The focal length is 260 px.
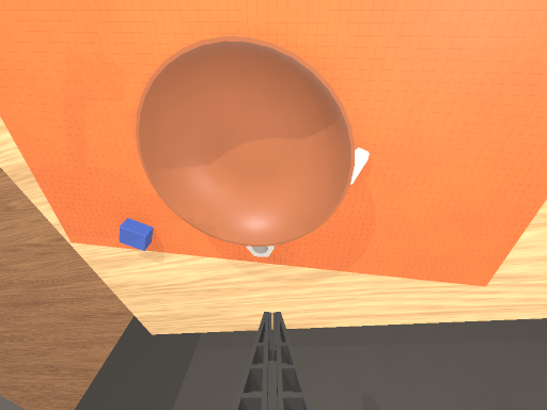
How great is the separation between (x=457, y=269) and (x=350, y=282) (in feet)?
0.439

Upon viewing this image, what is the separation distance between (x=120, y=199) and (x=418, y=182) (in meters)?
0.362

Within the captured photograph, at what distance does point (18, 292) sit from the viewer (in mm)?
1865

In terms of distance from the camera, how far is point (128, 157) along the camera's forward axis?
0.310 m

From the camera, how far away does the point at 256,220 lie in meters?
0.304

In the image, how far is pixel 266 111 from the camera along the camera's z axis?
0.838ft

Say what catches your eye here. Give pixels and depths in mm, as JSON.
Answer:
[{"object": "bowl", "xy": [245, 141], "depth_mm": 275}, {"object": "USB stick", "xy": [359, 161], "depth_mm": 266}, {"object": "block", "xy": [136, 234], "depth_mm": 352}]

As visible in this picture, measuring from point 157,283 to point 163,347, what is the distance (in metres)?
1.240

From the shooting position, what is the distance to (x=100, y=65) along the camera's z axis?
257 mm

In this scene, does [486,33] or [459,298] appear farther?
[459,298]

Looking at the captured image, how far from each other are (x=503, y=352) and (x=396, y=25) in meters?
0.602

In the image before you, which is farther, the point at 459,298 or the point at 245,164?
the point at 459,298

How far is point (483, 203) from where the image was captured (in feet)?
0.925

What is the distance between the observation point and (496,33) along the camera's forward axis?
203 millimetres

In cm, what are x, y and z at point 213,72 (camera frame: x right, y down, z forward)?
(-5.2, -11.4, 22.7)

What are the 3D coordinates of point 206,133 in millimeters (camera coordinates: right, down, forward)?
(-70, -74, 276)

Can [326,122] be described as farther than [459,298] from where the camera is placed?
No

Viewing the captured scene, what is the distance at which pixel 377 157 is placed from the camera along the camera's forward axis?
0.886ft
